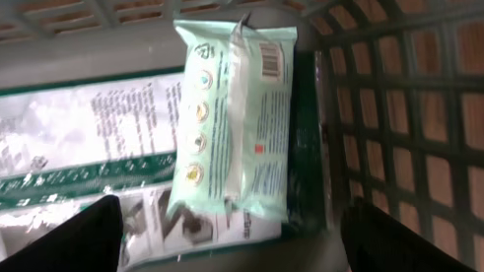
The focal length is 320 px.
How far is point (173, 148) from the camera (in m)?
0.215
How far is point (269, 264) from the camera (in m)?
0.244
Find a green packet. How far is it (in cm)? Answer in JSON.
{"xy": [233, 130], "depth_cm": 20.1}
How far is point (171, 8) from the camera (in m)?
0.181
